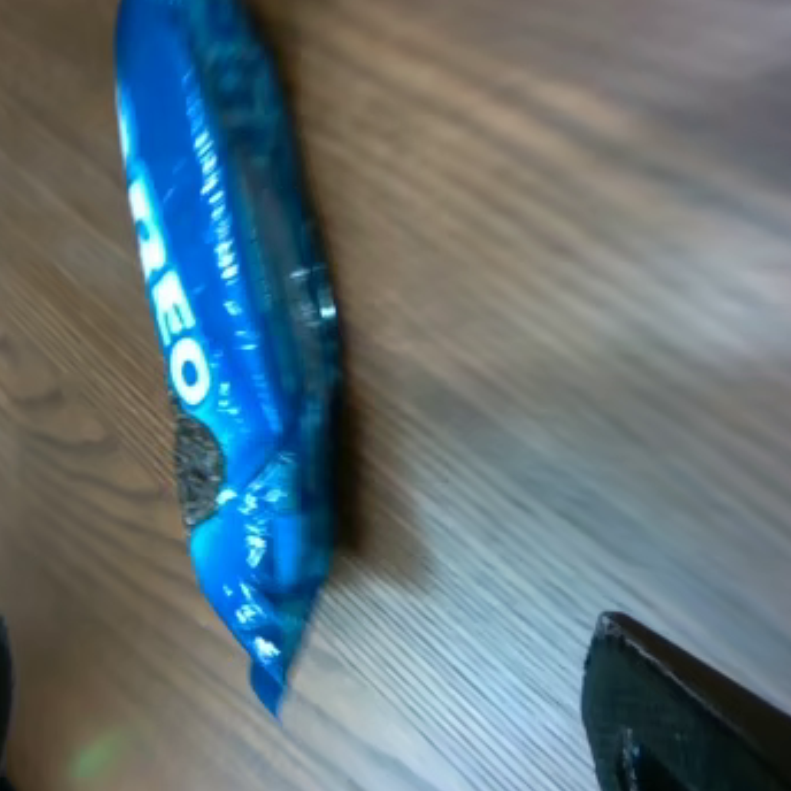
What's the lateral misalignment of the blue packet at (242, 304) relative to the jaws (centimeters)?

Left 1.3 centimeters

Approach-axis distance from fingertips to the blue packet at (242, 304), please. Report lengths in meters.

0.096 meters

